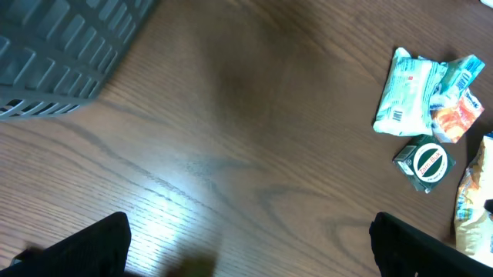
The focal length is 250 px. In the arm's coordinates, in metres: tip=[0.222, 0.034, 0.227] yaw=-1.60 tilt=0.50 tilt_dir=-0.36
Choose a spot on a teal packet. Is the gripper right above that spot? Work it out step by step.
Teal packet: pixel (466, 68)
Spot straight below the gripper: (215, 166)
Error right in the picture: about 0.326 m
Error up in the picture: about 0.136 m
Picture right, in the arm's axes = (cos(yaw), sin(yaw)) = (cos(-1.60), sin(-1.60)) = (-0.029, -1.000)
Picture up, in the arm's axes = (-sin(yaw), cos(yaw)) = (1.000, -0.029)
Move = error right * picture right + error up * picture up = 0.326 * (-0.029, -1.000) + 0.136 * (1.000, -0.029) = (0.127, -0.330) m
Target = tip + move = (0.222, 0.034) + (0.127, -0.330) = (0.349, -0.296) m
Length of the move = sqrt(0.127^2 + (-0.330)^2) = 0.354 m
Lined up (within 0.02 m)? 0.354 >= 0.02, so no
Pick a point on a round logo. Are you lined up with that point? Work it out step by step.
Round logo: pixel (430, 157)
Spot straight below the gripper: (215, 166)
Error right in the picture: about 0.301 m
Error up in the picture: about 0.014 m
Picture right, in the arm's axes = (cos(yaw), sin(yaw)) = (cos(-1.60), sin(-1.60)) = (-0.029, -1.000)
Picture up, in the arm's axes = (-sin(yaw), cos(yaw)) = (1.000, -0.029)
Move = error right * picture right + error up * picture up = 0.301 * (-0.029, -1.000) + 0.014 * (1.000, -0.029) = (0.005, -0.301) m
Target = tip + move = (0.222, 0.034) + (0.005, -0.301) = (0.227, -0.267) m
Length of the move = sqrt(0.005^2 + (-0.301)^2) = 0.301 m
Lined up (within 0.02 m)? 0.301 >= 0.02, so no
